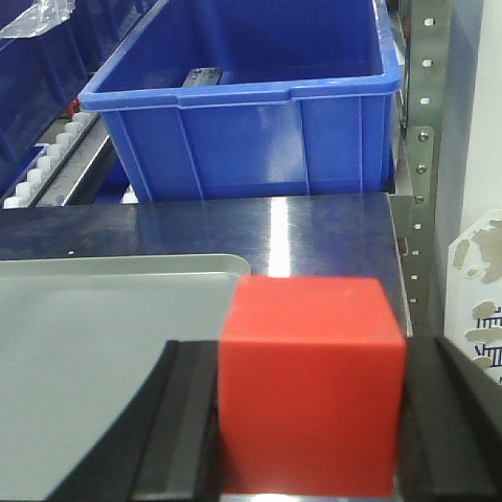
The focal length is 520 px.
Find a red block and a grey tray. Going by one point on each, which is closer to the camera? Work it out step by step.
Red block: pixel (313, 345), depth ≈ 8.6 cm
Grey tray: pixel (69, 334), depth ≈ 43.4 cm
Compare the depths: 8.6 < 43.4
Answer: red block
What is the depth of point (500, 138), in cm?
77.5
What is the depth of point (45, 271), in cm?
50.6
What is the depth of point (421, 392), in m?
0.089
